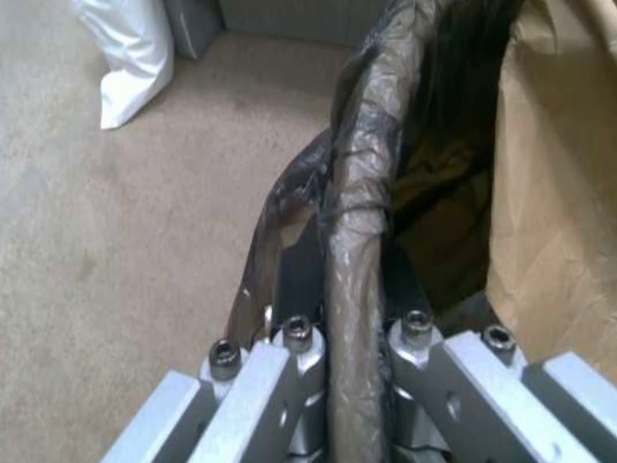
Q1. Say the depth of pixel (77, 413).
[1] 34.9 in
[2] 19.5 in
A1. [2]

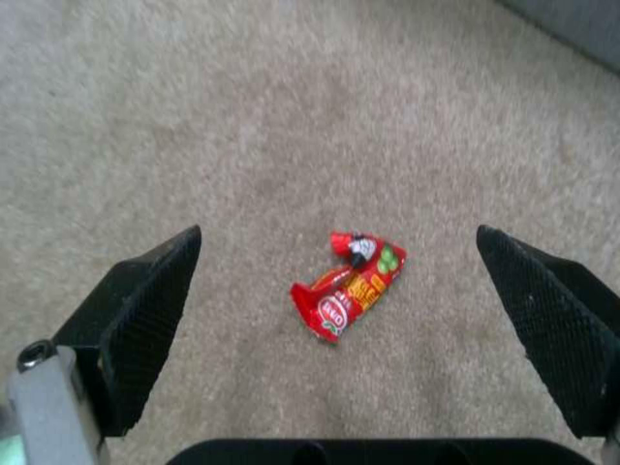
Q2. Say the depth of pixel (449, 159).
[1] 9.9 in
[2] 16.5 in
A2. [1]

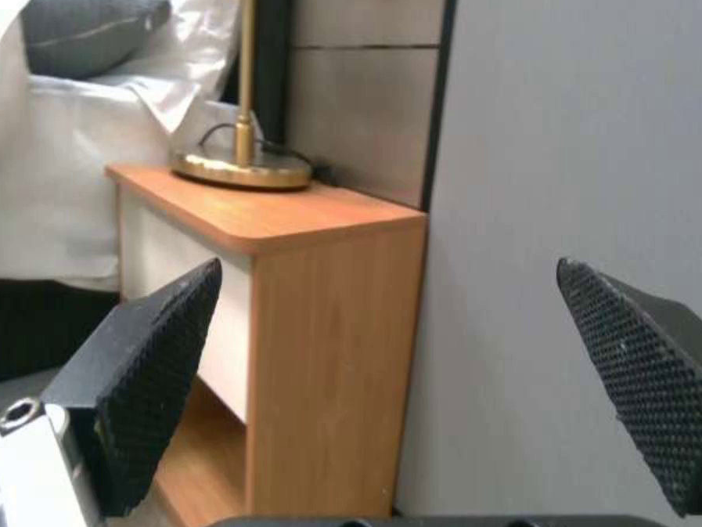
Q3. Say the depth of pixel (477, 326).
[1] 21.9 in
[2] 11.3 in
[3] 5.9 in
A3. [1]

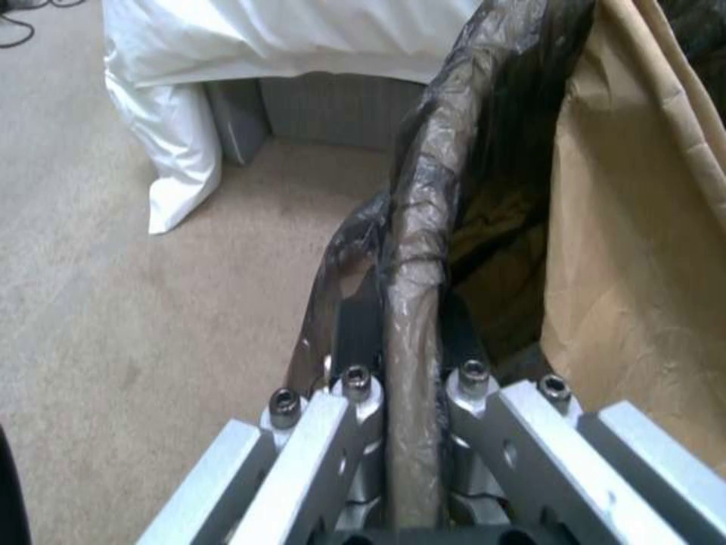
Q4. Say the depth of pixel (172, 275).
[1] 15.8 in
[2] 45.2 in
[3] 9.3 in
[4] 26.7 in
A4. [4]

